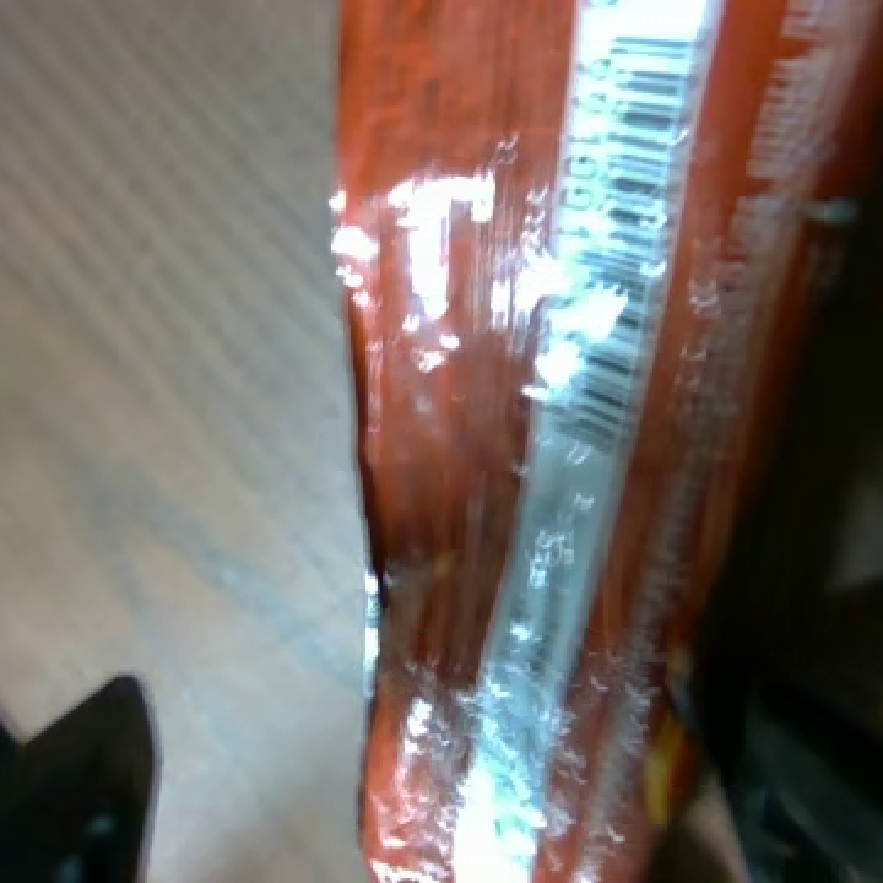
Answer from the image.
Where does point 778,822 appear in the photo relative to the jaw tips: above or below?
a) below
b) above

a)

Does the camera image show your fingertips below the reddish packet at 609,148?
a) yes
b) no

a)

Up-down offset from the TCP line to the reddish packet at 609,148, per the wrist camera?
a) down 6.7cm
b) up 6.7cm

b)

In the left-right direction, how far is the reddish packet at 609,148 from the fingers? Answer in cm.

Right 1.3cm

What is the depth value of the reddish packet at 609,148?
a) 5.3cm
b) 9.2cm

a)

